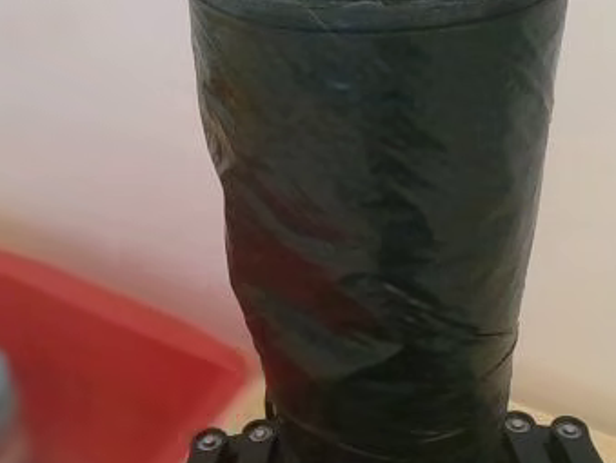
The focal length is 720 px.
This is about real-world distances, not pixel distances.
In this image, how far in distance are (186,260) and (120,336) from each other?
47 mm

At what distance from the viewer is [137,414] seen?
35.6 centimetres

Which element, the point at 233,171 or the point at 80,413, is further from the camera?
the point at 80,413

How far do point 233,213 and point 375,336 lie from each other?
0.025 meters

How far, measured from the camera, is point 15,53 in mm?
329

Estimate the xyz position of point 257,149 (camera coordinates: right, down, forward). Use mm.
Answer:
(-6, -9, 84)

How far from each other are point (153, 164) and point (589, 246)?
0.189m

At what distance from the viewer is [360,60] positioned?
0.071 m

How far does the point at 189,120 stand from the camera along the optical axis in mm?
299

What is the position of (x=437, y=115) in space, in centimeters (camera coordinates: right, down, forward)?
(1.4, -1.2, 7.5)

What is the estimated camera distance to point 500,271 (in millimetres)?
95

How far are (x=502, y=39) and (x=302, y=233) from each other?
0.032 meters

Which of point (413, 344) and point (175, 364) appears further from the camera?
point (175, 364)

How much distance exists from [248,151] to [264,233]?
1.2 centimetres

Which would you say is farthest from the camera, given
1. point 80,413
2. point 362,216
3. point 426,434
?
point 80,413

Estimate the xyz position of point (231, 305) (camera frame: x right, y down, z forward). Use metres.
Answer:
(-0.037, 0.036, 0.351)

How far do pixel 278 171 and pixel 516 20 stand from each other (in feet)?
0.101

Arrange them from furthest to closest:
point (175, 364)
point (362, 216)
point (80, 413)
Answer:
point (80, 413) > point (175, 364) > point (362, 216)

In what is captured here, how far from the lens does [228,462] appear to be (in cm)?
14.4

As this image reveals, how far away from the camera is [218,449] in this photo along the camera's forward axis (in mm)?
144

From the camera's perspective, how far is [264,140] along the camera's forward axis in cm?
8.2

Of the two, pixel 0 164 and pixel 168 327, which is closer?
pixel 168 327

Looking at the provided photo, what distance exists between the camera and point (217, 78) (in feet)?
0.272
